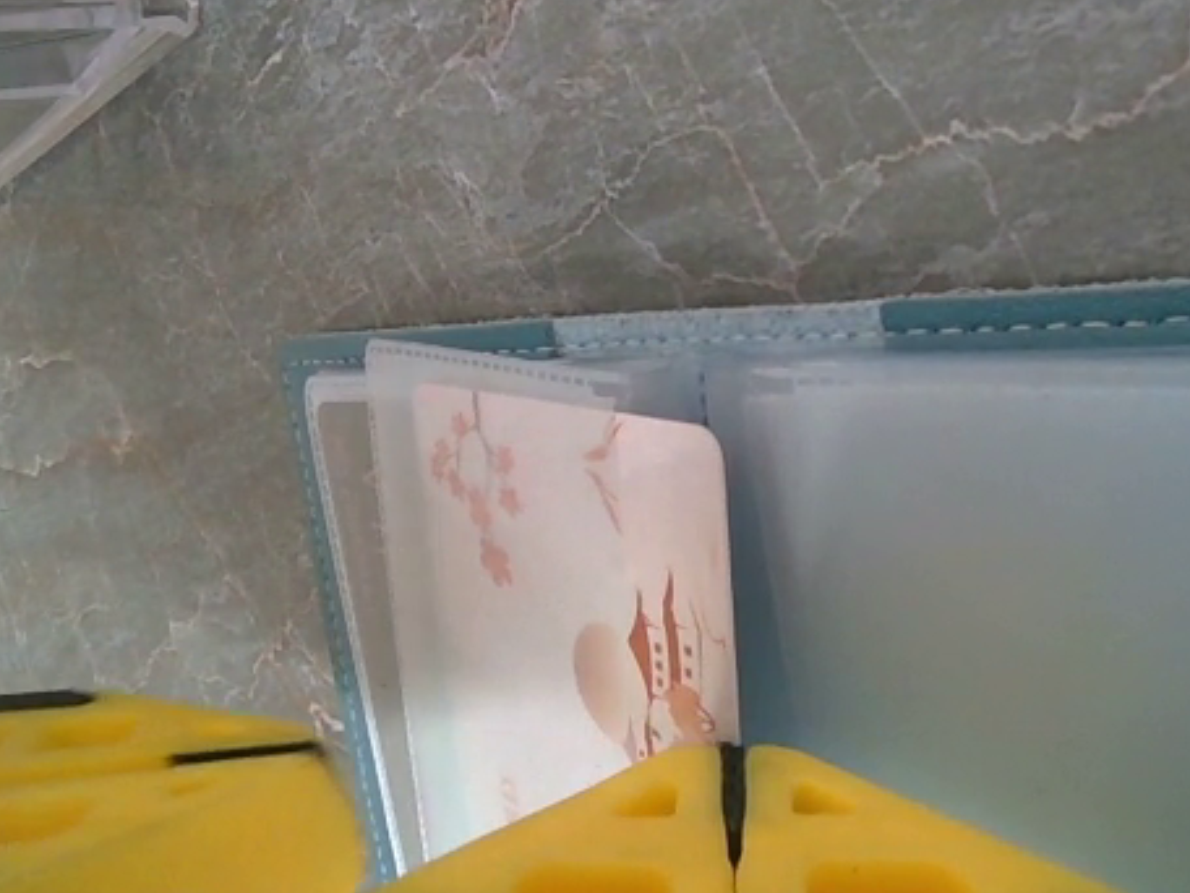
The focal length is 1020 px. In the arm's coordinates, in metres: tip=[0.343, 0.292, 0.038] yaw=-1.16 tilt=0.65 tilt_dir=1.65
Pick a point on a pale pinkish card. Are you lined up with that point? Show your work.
Pale pinkish card: pixel (578, 515)
Where the gripper would land if it went straight down: (826, 729)
Gap right in the picture ≈ -0.026 m
Gap up in the picture ≈ 0.020 m
Picture right, in the arm's axes = (cos(yaw), sin(yaw)) = (cos(-1.16), sin(-1.16)) = (0.399, -0.917)
Picture up, in the arm's axes = (-sin(yaw), cos(yaw)) = (0.917, 0.399)
Move = gap right × picture right + gap up × picture up = -0.026 × (0.399, -0.917) + 0.020 × (0.917, 0.399) = (0.008, 0.032) m
New position = tip + move = (0.343, 0.292) + (0.008, 0.032) = (0.351, 0.324) m
Distance to move = √(0.008² + 0.032²) = 0.033 m
Lined up (within 0.02 m)? 0.033 ≥ 0.02, so no
